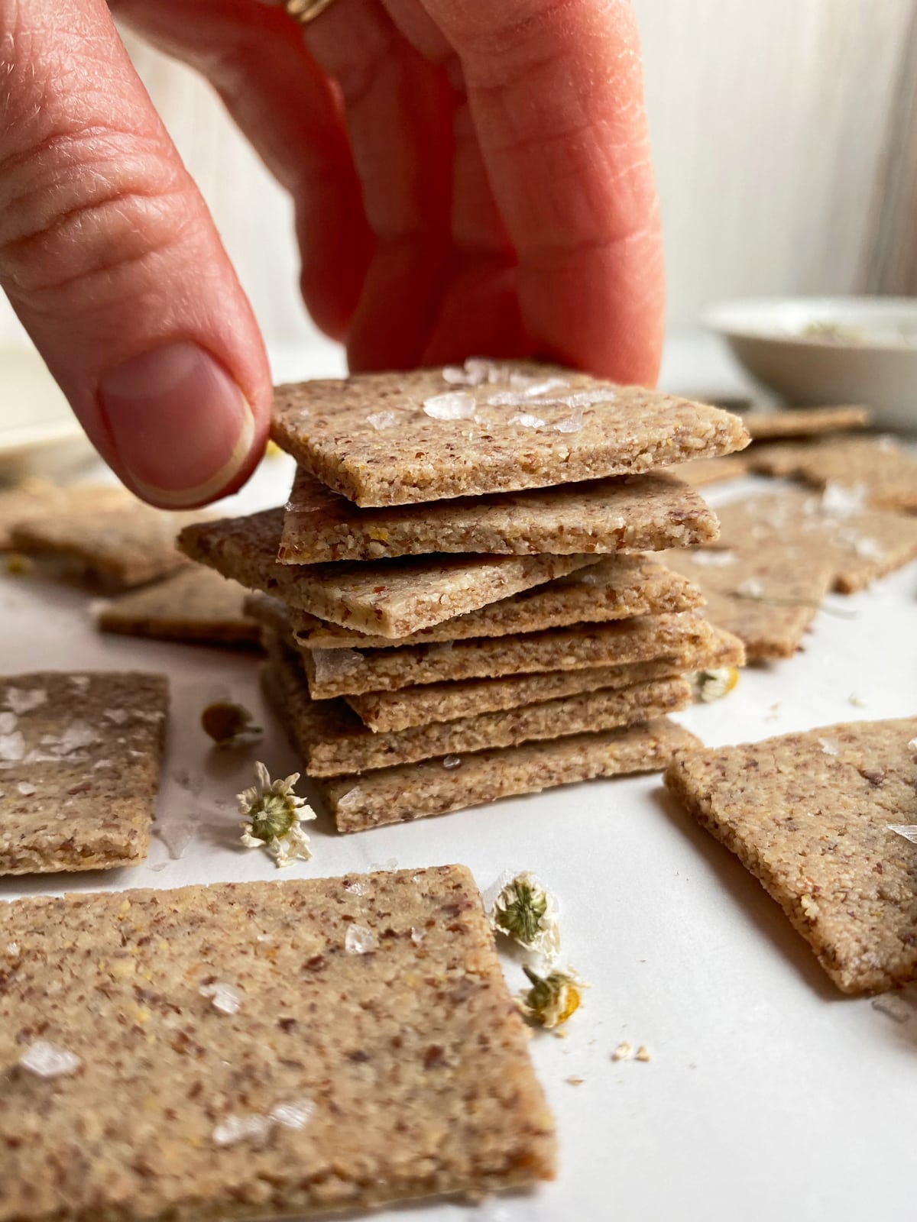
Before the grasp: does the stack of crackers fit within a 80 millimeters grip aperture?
Yes.
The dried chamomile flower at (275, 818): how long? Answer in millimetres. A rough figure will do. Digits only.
11
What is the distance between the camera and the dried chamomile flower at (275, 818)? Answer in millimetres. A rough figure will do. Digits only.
171
